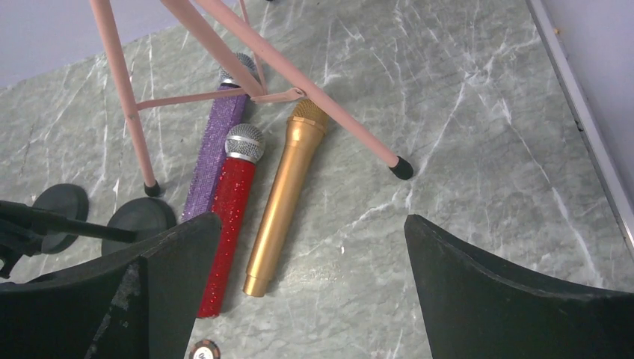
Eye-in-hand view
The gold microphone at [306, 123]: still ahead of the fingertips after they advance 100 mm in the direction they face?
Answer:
Yes
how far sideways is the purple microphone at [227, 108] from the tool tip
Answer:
121 mm to the left
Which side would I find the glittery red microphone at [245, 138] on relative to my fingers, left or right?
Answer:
Left
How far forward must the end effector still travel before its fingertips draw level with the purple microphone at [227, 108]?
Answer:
263 mm
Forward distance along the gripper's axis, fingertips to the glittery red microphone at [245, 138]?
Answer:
204 mm
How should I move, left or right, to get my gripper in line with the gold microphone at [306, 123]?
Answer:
Left
